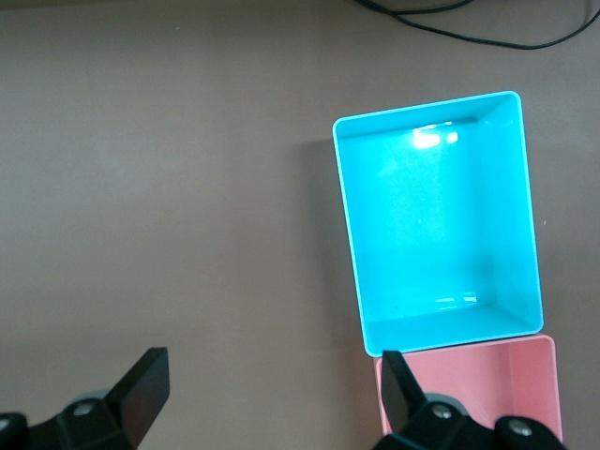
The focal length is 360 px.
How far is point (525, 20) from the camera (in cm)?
54.0
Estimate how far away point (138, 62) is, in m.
0.559
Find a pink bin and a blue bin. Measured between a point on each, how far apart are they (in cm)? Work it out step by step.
Pink bin: at (499, 379), depth ≈ 57.8 cm
Blue bin: at (434, 177), depth ≈ 56.2 cm
Difference across the image ≈ 34.0 cm
Depth difference = 57.8 - 56.2 = 1.6 cm
Total distance = √(difference across the image² + depth difference²) = √(34.0² + 1.6²) = 34.0 cm
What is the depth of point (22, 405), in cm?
60.6
